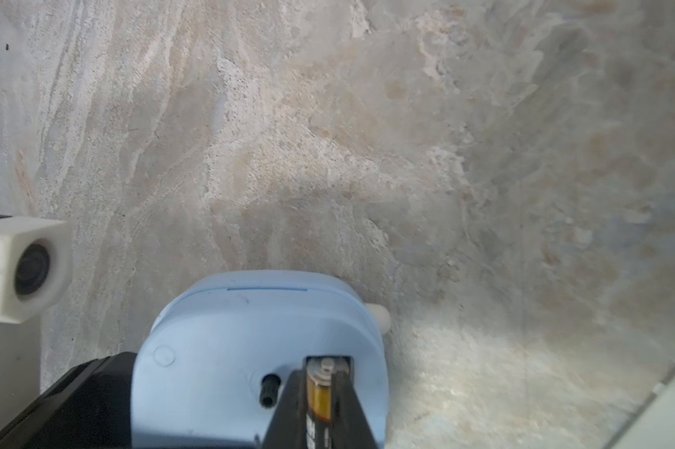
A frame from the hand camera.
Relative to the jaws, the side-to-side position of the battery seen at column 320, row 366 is 0.2cm left.
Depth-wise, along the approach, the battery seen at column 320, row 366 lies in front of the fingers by 0.8cm.
